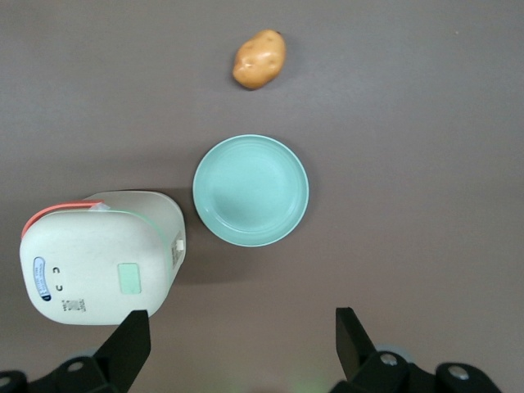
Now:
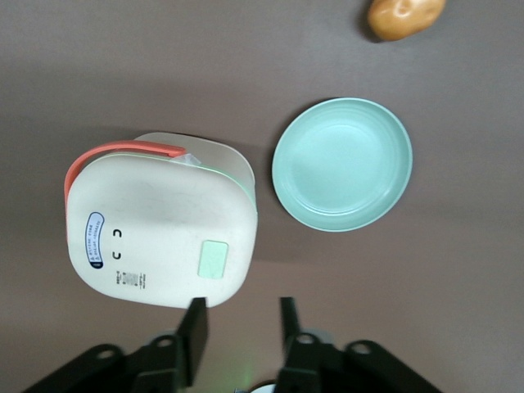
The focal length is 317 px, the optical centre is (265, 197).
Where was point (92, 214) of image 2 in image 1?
[35, 259]
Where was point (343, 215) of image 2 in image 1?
[268, 231]
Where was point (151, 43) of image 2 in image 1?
[86, 129]
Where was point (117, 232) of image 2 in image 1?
[56, 269]
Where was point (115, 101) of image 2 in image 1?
[69, 176]
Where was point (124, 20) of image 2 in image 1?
[64, 117]
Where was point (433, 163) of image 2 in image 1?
[331, 172]
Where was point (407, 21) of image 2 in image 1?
[257, 73]
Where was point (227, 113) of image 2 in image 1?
[153, 167]
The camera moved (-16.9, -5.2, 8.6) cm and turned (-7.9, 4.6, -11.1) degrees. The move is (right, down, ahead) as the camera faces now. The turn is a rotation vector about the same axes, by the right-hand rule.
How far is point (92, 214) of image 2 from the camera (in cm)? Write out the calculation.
Match in image 1: (35, 259)
Lens distortion: small
With the camera's turn undone = (35, 259) rotated by (7.9, -4.6, 11.1) degrees = (-8, 167)
Disparity in x = -8 - 92 = -100 px
Pixels from centre = -8 - 265 = -273 px
Depth = (focal length * move right - pixels from centre * move ahead) / disparity = (317 * (-16.9) - (-273) * 8.6) / (-100) = (-5357.3 - (-2347.8)) / (-100) = -3009.5 / (-100) = 30.1 cm
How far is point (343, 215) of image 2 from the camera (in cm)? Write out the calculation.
Match in image 1: (268, 231)
Lens distortion: small
With the camera's turn undone = (268, 231) rotated by (7.9, -4.6, 11.1) degrees = (240, 185)
Disparity in x = 240 - 343 = -103 px
Pixels from centre = 240 - 265 = -25 px
Depth = (focal length * move right - pixels from centre * move ahead) / disparity = (317 * (-16.9) - (-25) * 8.6) / (-103) = (-5357.3 - (-215)) / (-103) = -5142.3 / (-103) = 49.9 cm
